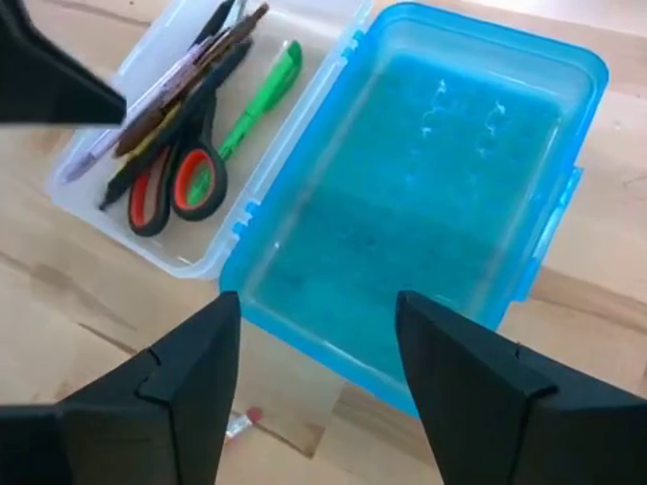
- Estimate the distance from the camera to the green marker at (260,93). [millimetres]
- 290 millimetres
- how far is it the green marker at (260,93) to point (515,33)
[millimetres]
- 159 millimetres
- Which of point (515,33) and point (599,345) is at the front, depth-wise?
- point (599,345)
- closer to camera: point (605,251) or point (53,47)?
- point (53,47)
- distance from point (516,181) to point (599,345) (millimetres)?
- 97 millimetres
